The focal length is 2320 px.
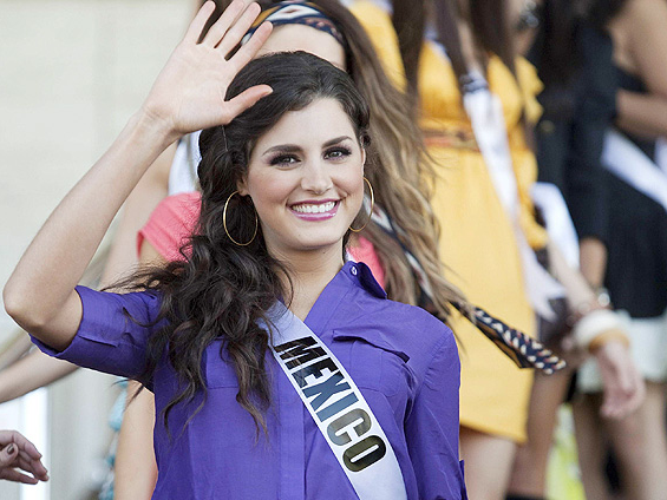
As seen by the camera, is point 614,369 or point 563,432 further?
point 563,432

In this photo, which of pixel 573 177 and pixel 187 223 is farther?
pixel 573 177

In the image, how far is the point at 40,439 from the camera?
22.0 ft

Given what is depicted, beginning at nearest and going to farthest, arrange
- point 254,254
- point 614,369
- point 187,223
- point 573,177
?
point 254,254 < point 187,223 < point 614,369 < point 573,177

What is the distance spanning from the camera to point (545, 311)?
23.1 ft

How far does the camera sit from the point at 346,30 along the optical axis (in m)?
5.56

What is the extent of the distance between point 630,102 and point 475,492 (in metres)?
2.93

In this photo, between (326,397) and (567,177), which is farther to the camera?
(567,177)

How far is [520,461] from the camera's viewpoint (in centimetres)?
806

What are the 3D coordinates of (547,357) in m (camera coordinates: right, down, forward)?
(0.47, 0.24, 5.13)

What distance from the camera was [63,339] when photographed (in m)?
3.75

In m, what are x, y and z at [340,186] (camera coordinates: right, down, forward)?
(0.01, -0.11, 4.15)

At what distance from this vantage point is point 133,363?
401cm

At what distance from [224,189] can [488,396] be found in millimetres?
2212

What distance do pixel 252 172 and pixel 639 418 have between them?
4.76 metres

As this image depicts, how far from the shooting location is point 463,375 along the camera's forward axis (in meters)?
6.36

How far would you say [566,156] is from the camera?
869 cm

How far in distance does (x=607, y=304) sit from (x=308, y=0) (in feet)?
6.85

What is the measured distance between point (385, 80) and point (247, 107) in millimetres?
1579

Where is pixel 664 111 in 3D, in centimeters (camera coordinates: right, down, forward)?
(128, -54, 902)

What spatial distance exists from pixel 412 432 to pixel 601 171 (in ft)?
15.9

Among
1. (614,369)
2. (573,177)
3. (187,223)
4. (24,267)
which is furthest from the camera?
(573,177)

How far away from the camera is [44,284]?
11.9 ft
